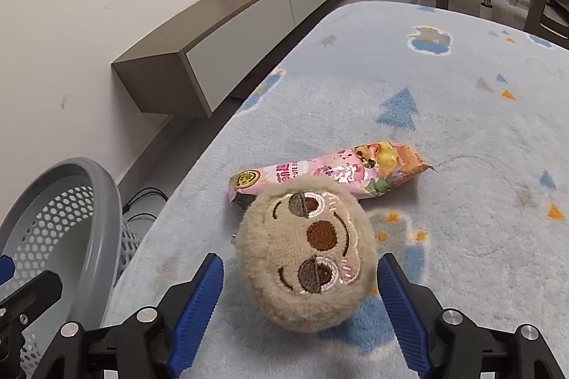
Would an on-camera flash light the pink snack wrapper at 371,169 less strongly than the round plush sloth keychain at 307,259? Answer: yes
Suppose you trimmed away the left half of the picture. Would most of the grey perforated basket at 67,225 remain? Answer: no
Suppose the pink snack wrapper at 371,169 were placed in the round plush sloth keychain at 307,259's spot. Would it appear larger in the camera image than it does now? Answer: yes
